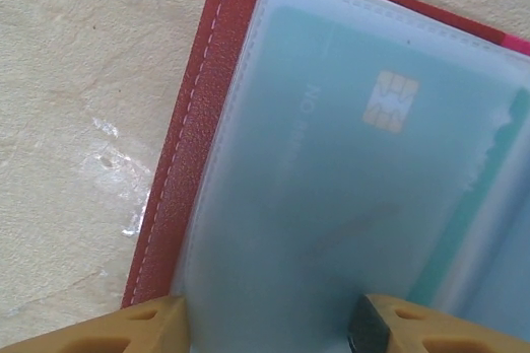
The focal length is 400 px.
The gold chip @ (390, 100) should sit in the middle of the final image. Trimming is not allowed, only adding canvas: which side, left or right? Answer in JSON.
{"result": "right"}
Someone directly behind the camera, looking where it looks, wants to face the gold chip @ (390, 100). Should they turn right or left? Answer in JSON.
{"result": "right"}
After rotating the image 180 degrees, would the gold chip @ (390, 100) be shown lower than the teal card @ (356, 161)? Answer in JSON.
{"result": "yes"}
